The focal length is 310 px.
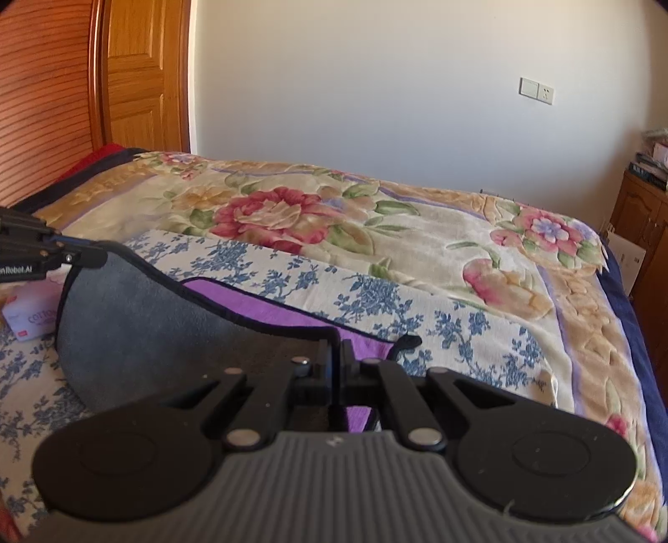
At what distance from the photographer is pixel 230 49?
133.2 centimetres

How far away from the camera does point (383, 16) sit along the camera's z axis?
104.6 cm

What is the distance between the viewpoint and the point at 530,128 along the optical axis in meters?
1.089

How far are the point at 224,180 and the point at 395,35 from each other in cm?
106.4

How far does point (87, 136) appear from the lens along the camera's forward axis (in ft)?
2.193

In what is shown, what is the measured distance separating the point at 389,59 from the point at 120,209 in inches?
49.63

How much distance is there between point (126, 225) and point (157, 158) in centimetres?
41.2

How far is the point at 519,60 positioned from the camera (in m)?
0.942

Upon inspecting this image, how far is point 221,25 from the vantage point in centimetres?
125.6

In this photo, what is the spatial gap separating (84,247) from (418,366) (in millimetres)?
325

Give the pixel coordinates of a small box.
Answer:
(29, 320)

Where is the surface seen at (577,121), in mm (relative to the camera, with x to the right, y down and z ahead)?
(1110, -699, 964)

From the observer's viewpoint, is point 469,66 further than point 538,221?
Yes

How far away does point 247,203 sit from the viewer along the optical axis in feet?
2.141

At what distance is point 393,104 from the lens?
127.6 cm

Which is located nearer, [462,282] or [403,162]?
[462,282]

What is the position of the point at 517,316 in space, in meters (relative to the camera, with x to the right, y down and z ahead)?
(0.248, 0.058, 0.369)

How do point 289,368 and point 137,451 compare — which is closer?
point 137,451
